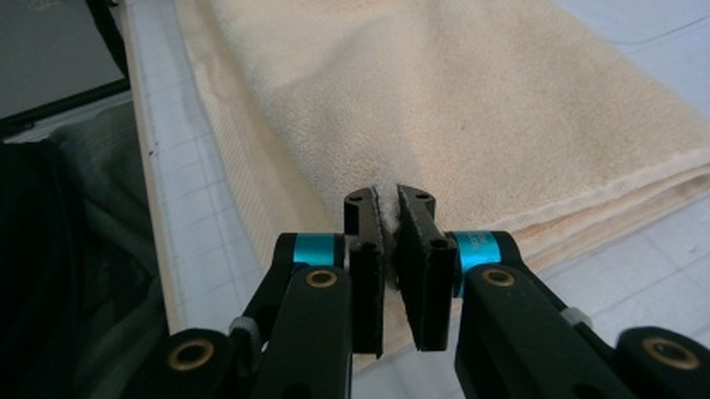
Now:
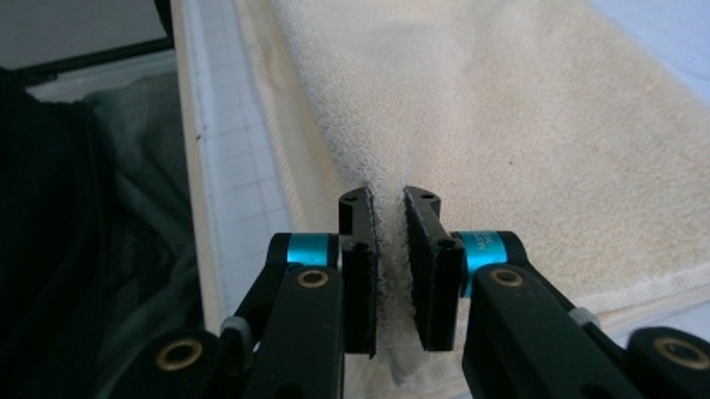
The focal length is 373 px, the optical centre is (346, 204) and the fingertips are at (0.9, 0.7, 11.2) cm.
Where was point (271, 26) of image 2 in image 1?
[212, 42]
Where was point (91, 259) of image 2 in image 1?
[64, 285]
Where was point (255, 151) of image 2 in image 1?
[204, 158]
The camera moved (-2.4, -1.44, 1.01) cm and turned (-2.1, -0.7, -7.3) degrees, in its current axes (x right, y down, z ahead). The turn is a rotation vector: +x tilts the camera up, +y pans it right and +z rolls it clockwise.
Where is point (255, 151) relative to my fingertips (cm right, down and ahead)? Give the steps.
In image 1: (204, 158)
Lens distortion: small
Corrected for the turn = (204, 158) rotated by (2.1, 0.7, 7.3) degrees = (216, 127)
Parallax in x = 216 - 255 = -39 px
Pixels from centre = 216 - 346 = -130 px
Depth = (focal length * move right - pixels from centre * move ahead) / parallax = (373 * (-2.4) - (-130) * 1.01) / (-39) = (-895.2 - (-131.3)) / (-39) = -763.9 / (-39) = 19.6 cm
Right of the camera = (x - centre x) * depth / focal length = (255 - 346) * 19.6 / 373 = -4.8 cm
Down from the camera = (y - centre y) * depth / focal length = (151 - 204) * 19.6 / 373 = -2.8 cm
From the fingertips = (right, down, depth) - fingertips = (-4.8, -2.8, 19.6) - (0.9, 0.7, 11.2) = (-5.7, -3.5, 8.4) cm
Would the fingertips close on that exact spot? no
